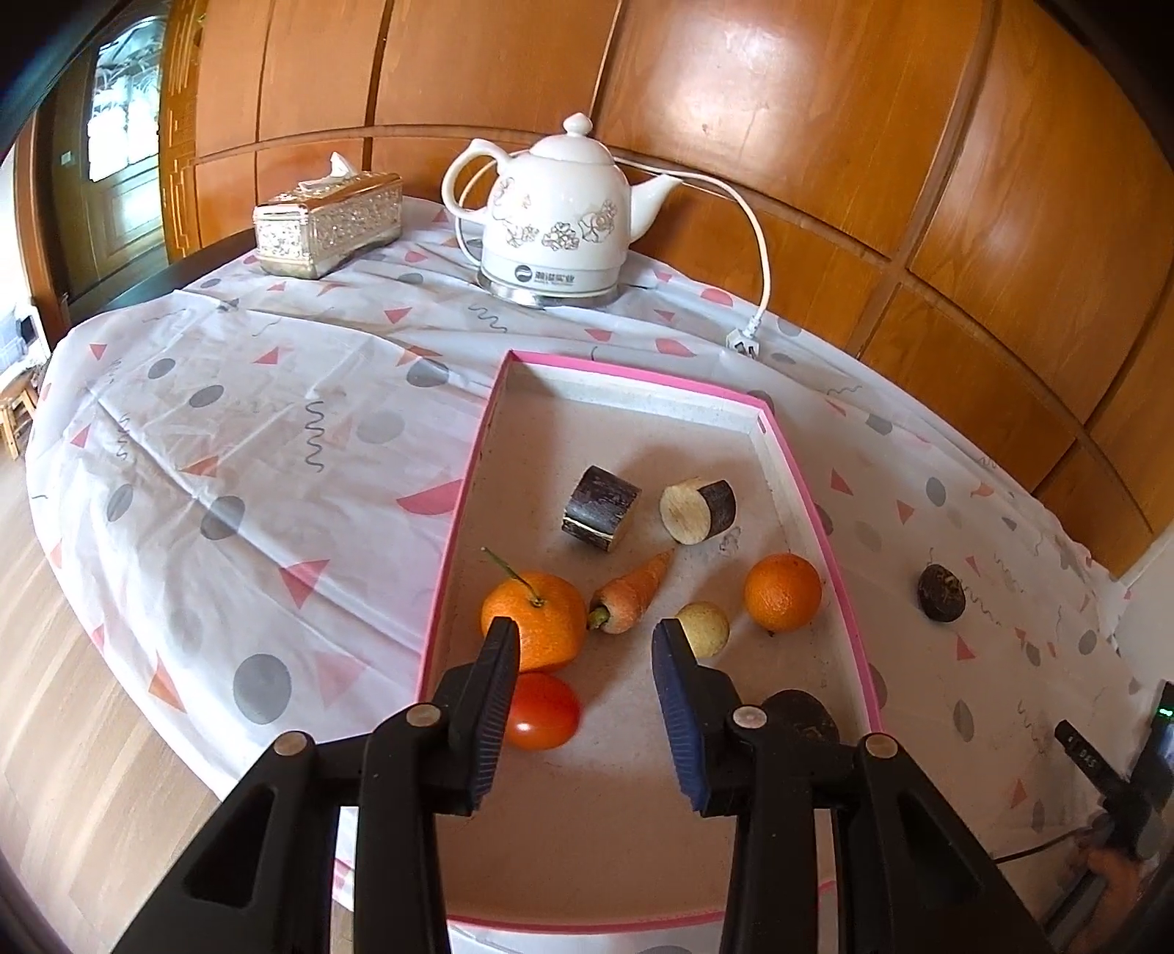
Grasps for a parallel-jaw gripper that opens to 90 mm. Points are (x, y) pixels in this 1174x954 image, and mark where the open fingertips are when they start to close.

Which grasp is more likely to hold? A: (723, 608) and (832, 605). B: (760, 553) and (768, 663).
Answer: B

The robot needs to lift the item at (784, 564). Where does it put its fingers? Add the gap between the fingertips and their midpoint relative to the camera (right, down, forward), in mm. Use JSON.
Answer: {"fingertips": [[729, 562], [811, 648]], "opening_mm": 61, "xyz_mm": [93, 46, 207]}

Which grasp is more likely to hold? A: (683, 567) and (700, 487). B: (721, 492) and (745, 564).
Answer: A

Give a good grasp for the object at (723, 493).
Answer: [[644, 492], [740, 547]]

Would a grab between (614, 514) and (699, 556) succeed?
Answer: No

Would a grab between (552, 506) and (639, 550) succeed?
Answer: Yes

